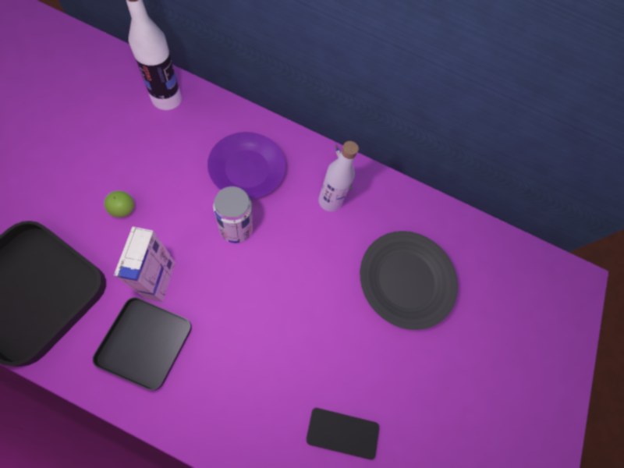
Prompt: What's the straight distance from pixel (427,281) over to the bottle located at (338,179)?
Response: 33.0 cm

Prompt: Does the jar located at (233,214) lie beyond 100 cm of the camera?
Response: No

Prompt: From this vantage point, how far off is the phone located at (342,434)?
Response: 75.2 cm

Prompt: Depth of the bottle located at (338,179) minus depth of the box located at (145,264)?
Response: 13.6 cm

Prompt: Compared with pixel (8,267), is pixel (308,125) closer to the camera?
Response: No

